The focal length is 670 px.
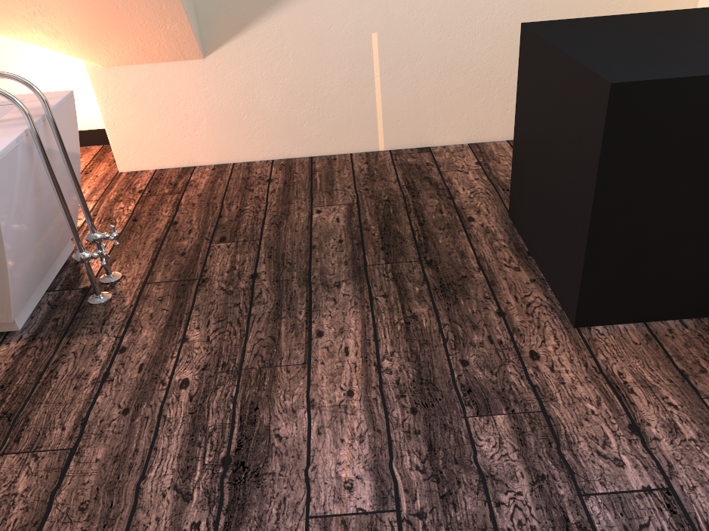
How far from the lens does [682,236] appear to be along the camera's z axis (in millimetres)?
1937

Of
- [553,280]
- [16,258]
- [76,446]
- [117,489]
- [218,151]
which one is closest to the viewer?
[117,489]

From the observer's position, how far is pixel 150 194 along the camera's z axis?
3362 mm

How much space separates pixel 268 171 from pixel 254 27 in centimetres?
70

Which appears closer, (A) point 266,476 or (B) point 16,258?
(A) point 266,476

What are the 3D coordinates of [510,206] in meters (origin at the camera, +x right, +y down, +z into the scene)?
(0.65, -0.25, 2.80)

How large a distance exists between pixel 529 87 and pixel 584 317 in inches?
33.6

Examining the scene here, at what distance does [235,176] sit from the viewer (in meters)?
3.49

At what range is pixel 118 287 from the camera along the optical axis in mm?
2552

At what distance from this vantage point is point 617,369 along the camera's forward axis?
1930 mm

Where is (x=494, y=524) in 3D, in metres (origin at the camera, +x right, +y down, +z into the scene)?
(0.32, 0.59, 1.50)

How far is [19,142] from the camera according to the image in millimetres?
2069

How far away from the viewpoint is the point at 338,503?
1585 millimetres

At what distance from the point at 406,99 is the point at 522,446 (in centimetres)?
228

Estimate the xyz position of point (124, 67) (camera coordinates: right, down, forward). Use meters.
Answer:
(-1.15, -0.99, 3.38)

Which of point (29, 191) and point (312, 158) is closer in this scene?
point (29, 191)

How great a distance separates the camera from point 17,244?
83.4 inches

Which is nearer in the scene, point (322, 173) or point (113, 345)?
point (113, 345)

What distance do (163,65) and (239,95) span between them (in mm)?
396

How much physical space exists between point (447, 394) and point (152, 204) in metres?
1.96

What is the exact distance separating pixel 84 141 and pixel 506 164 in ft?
8.29

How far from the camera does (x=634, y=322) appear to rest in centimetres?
212

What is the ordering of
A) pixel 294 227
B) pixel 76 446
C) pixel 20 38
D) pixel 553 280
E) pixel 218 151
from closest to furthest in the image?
pixel 76 446, pixel 553 280, pixel 294 227, pixel 20 38, pixel 218 151
